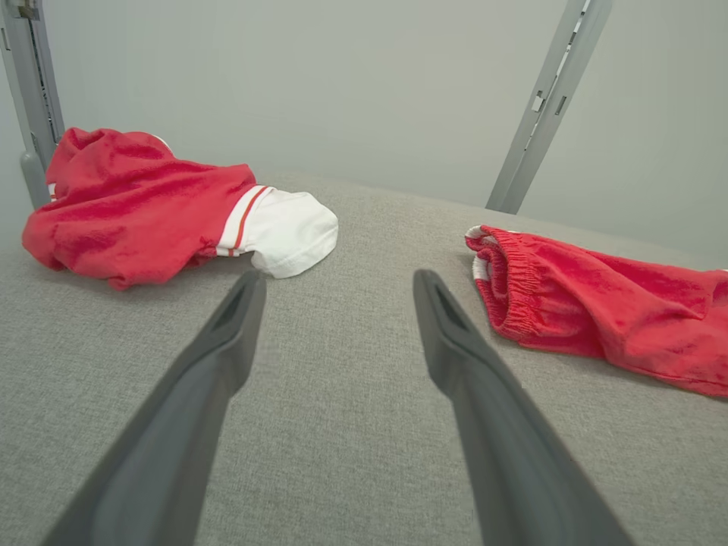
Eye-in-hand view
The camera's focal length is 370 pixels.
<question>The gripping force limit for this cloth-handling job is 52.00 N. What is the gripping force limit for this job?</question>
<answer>52.00 N</answer>
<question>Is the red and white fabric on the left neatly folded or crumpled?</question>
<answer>Crumpled</answer>
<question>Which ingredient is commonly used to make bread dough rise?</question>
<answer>Yeast</answer>
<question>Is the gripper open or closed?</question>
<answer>The gripper is open.</answer>
<question>How far is the spot at (623,319) to point (302,299)? Reply in plain English.</question>
<answer>Measured point to point, the spot at (623,319) and point (302,299) are 227 millimetres apart.</answer>
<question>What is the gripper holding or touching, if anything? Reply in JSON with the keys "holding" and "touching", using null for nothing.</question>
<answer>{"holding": null, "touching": null}</answer>
<question>Identify whichever of point (301,135) and the spot at (623,319) lies farther from the camera. Reply in plain English.</question>
<answer>Out of point (301,135) and the spot at (623,319), the one further from the camera is point (301,135).</answer>
